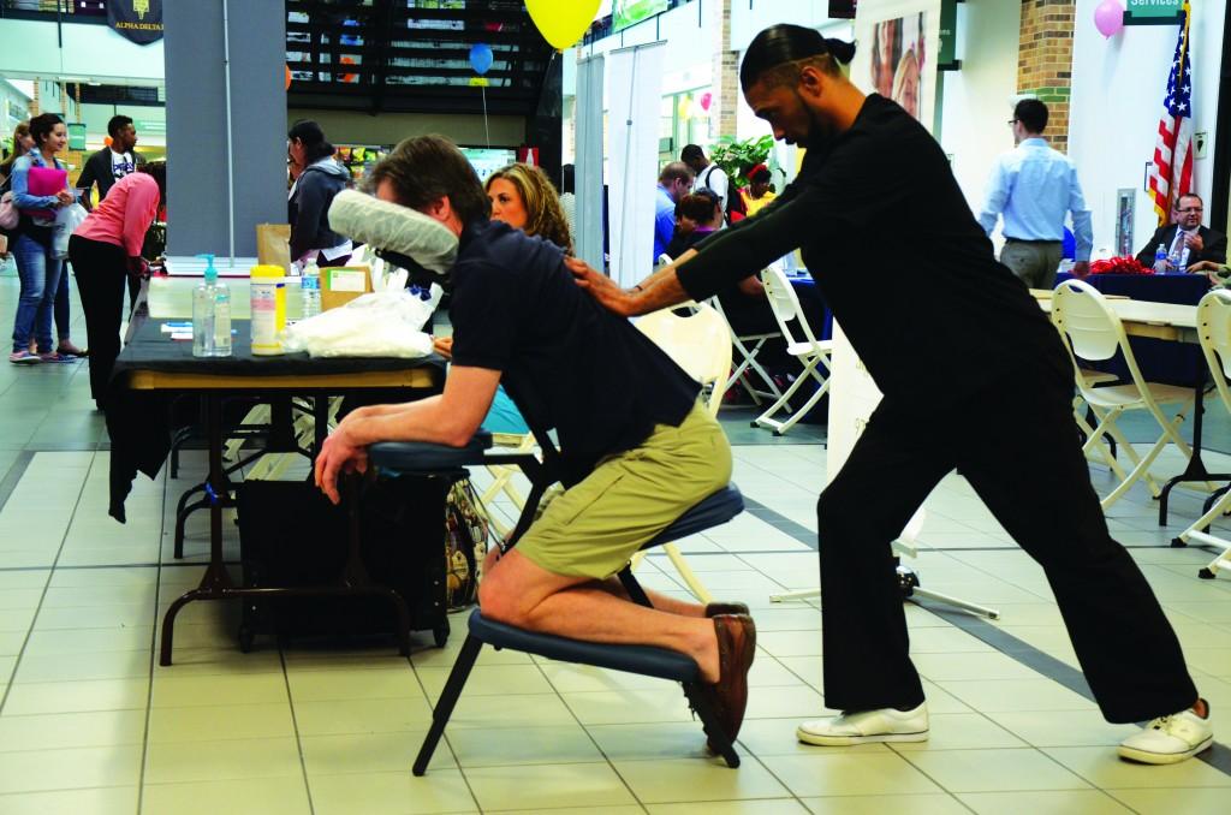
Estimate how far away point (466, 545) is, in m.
4.246
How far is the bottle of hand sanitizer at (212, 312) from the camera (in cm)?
377.3
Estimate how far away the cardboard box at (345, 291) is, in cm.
450.0
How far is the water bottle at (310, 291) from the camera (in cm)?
456.2
